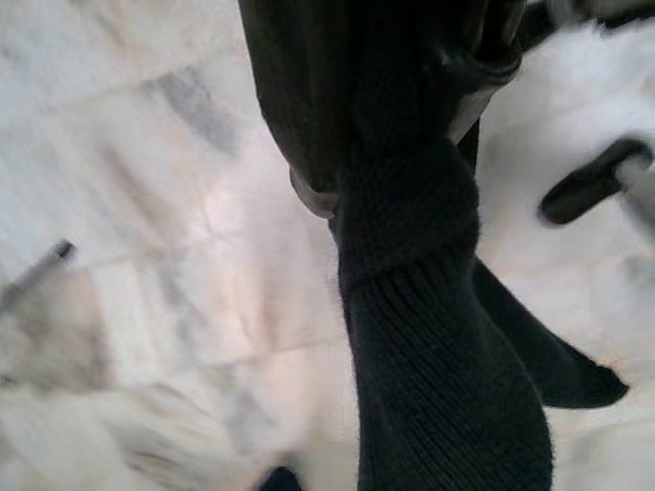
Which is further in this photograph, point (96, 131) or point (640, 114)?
point (96, 131)

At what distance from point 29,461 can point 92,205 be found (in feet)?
2.326

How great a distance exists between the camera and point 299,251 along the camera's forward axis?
0.767 meters

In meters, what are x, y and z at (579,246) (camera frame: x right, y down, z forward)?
(0.432, -0.011, 0.692)

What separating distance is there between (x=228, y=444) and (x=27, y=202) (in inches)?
26.19

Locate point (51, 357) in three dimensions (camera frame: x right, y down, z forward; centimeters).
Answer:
(-61.5, 23.5, 90.6)

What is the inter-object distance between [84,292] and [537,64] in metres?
0.930

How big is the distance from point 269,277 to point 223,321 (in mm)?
143

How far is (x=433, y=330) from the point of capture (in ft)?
0.182

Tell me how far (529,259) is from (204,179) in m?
0.599

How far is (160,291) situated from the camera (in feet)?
2.714

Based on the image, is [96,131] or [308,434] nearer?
[96,131]

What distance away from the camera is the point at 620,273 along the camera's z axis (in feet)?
2.306

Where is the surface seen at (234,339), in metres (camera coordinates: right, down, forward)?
(-0.189, 0.179, 0.843)

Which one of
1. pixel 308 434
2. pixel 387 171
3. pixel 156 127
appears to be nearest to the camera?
pixel 387 171

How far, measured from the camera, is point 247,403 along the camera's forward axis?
89.0 centimetres

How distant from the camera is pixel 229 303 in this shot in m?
0.819

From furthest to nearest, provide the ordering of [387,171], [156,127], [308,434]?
[308,434], [156,127], [387,171]

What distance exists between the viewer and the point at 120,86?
70.2cm

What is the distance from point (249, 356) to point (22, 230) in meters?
0.527

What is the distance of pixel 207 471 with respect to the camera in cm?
96.0

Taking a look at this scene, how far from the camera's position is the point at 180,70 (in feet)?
2.240

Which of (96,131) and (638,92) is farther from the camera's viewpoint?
(96,131)
